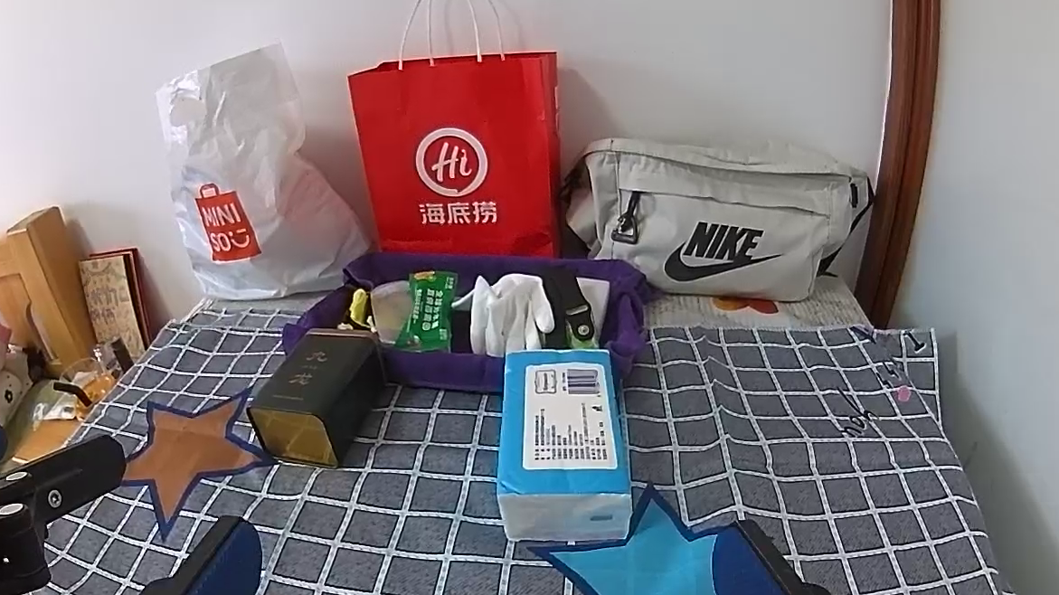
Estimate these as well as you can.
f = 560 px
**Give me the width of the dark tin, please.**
about 3.5 in

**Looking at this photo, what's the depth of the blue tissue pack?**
about 15.0 in

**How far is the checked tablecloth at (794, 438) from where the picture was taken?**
about 16.8 in

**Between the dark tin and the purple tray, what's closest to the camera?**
the dark tin

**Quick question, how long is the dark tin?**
about 5.2 in

